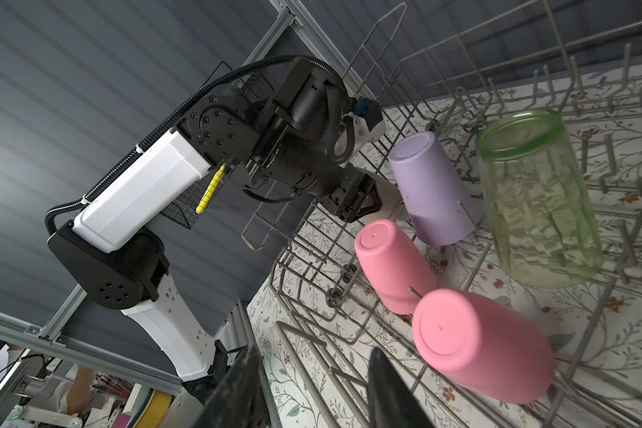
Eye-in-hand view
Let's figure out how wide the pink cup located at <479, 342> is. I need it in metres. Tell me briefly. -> The pink cup located at <479, 342> measures 0.067 m across.
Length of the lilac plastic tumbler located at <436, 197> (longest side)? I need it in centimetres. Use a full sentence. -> In real life, the lilac plastic tumbler located at <436, 197> is about 14.0 cm long.
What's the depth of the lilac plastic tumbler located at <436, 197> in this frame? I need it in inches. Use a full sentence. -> The estimated depth of the lilac plastic tumbler located at <436, 197> from the camera is 12.7 in.
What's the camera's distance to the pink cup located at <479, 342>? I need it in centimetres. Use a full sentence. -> The estimated depth of the pink cup located at <479, 342> from the camera is 18.9 cm.
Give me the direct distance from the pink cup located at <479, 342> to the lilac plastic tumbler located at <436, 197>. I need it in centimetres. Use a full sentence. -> The 3D distance between the pink cup located at <479, 342> and the lilac plastic tumbler located at <436, 197> comes to 17.1 cm.
